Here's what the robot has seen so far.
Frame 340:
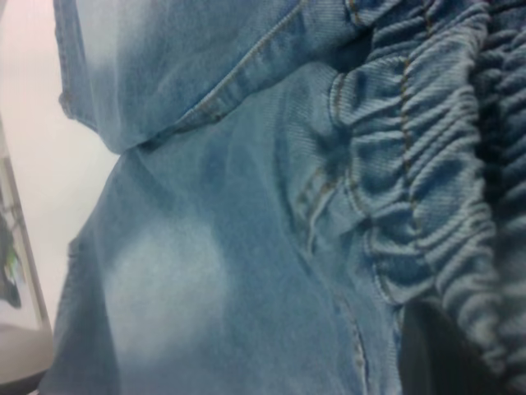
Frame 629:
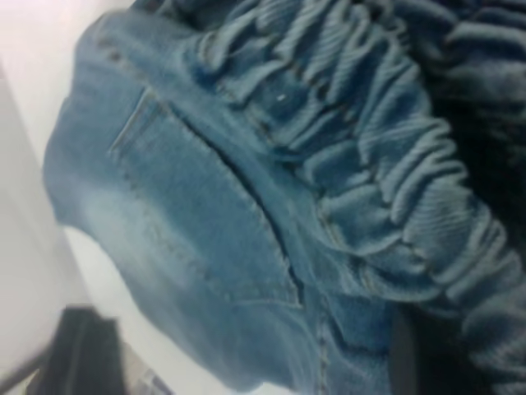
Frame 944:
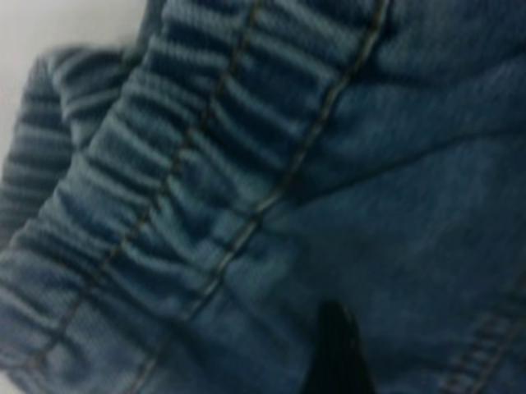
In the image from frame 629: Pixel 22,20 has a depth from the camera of 31.9 centimeters.
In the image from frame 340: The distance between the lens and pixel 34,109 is 69.3 centimeters.
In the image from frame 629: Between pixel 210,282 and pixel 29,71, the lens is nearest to pixel 210,282.
